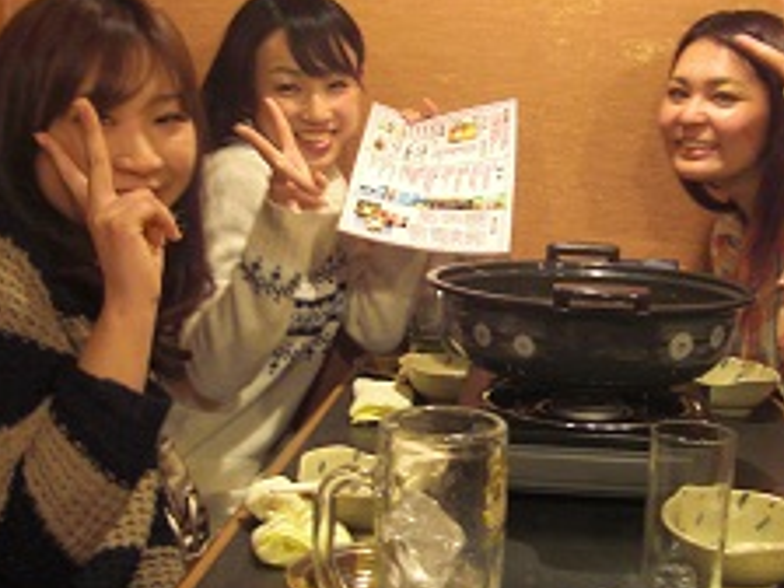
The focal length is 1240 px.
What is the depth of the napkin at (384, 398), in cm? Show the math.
Edges: (350, 401), (412, 401)
Real size ≈ 7.5 cm
Size in pixels = 412 - 350 = 62 px
Distance = focal length · real size / size in pixels = 1240 · 7.5 / 62 = 150.0 cm
